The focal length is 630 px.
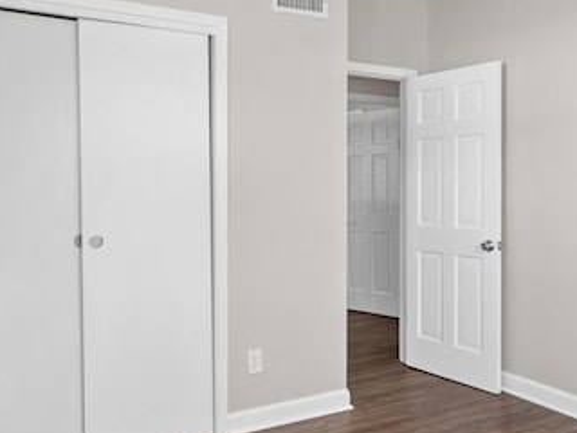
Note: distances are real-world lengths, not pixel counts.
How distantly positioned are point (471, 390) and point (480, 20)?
88.1 inches

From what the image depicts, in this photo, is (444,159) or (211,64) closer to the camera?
(211,64)

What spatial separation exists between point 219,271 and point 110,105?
0.93 m

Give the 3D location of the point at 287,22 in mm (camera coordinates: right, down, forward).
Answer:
(1, -1008, 3308)

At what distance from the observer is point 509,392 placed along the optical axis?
363cm

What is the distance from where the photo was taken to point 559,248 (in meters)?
3.34

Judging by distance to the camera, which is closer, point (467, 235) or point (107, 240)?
point (107, 240)

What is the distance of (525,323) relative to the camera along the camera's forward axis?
356 centimetres

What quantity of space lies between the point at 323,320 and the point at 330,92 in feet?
4.06

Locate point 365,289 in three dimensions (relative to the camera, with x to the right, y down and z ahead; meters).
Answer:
(0.80, 0.76, 6.48)

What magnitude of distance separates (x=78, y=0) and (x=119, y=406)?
1839 mm

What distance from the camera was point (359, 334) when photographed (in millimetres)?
5393

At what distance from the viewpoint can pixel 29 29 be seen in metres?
2.81

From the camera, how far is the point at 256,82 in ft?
10.6

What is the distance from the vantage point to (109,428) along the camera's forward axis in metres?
2.95

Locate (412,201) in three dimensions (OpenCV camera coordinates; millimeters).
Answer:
(831, -102, 4179)

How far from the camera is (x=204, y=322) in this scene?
124 inches

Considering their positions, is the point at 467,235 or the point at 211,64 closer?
the point at 211,64

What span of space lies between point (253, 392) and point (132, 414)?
60 cm

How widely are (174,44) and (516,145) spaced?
6.52 feet

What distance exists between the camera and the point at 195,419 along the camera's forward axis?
314 centimetres
